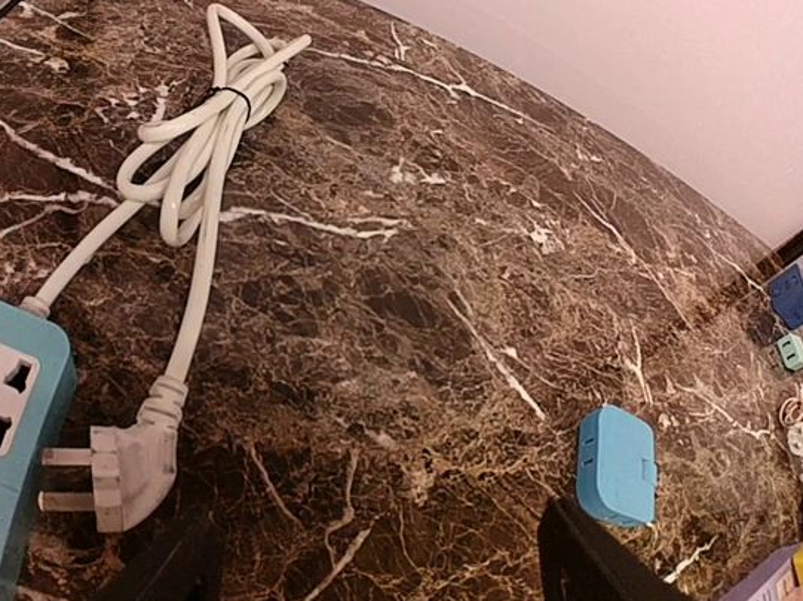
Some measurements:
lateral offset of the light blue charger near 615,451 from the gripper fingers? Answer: 13.1 cm to the right
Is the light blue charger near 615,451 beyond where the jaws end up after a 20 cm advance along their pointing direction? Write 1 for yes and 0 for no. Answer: 0
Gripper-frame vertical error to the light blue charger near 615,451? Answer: 10.7 cm down
